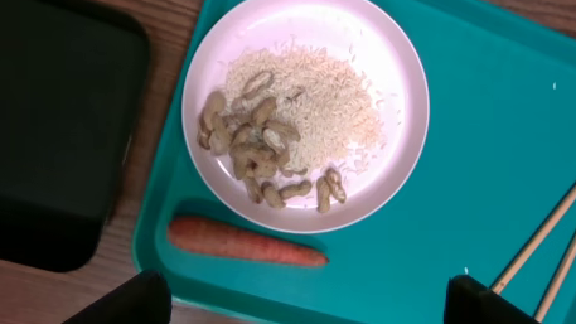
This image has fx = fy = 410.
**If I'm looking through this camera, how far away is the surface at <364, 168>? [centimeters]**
33.2 centimeters

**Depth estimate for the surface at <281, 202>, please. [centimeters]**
32.6 centimeters

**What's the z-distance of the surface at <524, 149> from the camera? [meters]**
0.343 meters

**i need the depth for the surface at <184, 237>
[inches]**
12.2 inches

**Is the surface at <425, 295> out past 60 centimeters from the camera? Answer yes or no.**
no

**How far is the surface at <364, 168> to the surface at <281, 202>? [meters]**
0.073 meters

